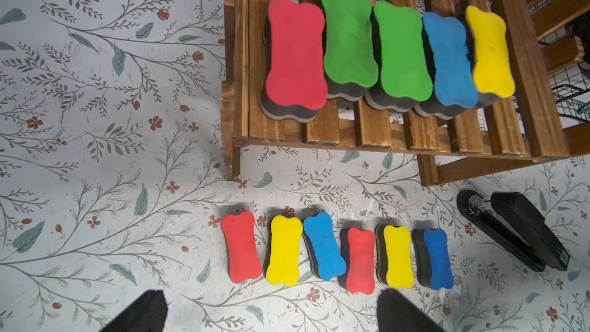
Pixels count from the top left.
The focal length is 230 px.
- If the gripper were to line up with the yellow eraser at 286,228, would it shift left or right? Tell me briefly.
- The yellow eraser at 286,228? right.
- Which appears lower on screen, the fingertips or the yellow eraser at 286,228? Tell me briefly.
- The fingertips are lower in the picture.
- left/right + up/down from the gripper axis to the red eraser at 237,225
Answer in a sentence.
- You'd move 0.033 m to the left and 0.076 m down.
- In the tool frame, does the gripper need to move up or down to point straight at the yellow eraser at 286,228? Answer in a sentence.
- Go down.
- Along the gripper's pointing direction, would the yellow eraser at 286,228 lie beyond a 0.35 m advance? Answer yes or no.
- no
